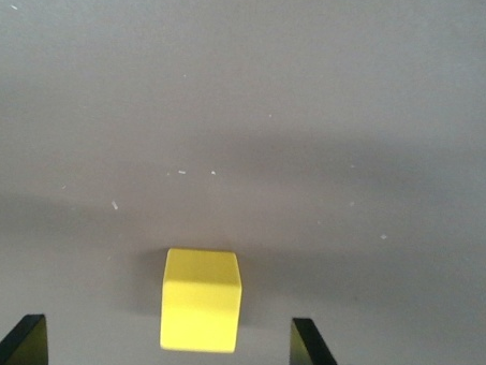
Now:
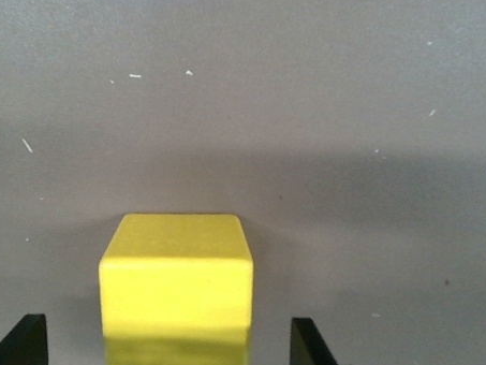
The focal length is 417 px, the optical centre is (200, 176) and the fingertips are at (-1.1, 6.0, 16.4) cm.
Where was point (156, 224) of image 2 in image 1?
[188, 257]
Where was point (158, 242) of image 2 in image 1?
[189, 271]
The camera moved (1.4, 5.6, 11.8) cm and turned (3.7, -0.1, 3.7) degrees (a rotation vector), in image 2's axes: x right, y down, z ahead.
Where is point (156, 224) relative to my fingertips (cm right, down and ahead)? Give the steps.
Same point in image 1: (188, 257)
Lens distortion: small
Without the rotation = (188, 257) rotated by (-3.7, 0.1, -3.7) degrees = (195, 286)
Disparity in y = 286 - 224 = 62 px
Pixels from centre = 286 - 176 = 110 px
Depth = (focal length * move down - pixels from centre * move ahead) / disparity = (417 * 5.6 - 110 * 11.8) / 62 = (2335.2 - 1298) / 62 = 1037.2 / 62 = 16.7 cm
Right of the camera = (x - centre x) * depth / focal length = (156 - 200) * 16.7 / 417 = -1.8 cm
Down from the camera = (y - centre y) * depth / focal length = (224 - 176) * 16.7 / 417 = 1.9 cm
Offset = (right, down, depth) - fingertips = (-1.8, 1.9, 16.7) - (-1.1, 6.0, 16.4) = (-0.7, -4.1, 0.3) cm
Between the fingers? no
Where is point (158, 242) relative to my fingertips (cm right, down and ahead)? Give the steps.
Same point in image 1: (189, 271)
Lens distortion: small
Without the rotation = (189, 271) rotated by (-3.7, 0.1, -3.7) degrees = (197, 300)
Disparity in y = 300 - 242 = 58 px
Pixels from centre = 300 - 176 = 124 px
Depth = (focal length * move down - pixels from centre * move ahead) / disparity = (417 * 5.6 - 124 * 11.8) / 58 = (2335.2 - 1463.2) / 58 = 872 / 58 = 15.0 cm
Right of the camera = (x - centre x) * depth / focal length = (158 - 200) * 15.0 / 417 = -1.5 cm
Down from the camera = (y - centre y) * depth / focal length = (242 - 176) * 15.0 / 417 = 2.4 cm
Offset = (right, down, depth) - fingertips = (-1.5, 2.4, 15.0) - (-1.1, 6.0, 16.4) = (-0.4, -3.6, -1.4) cm
Between the fingers? no
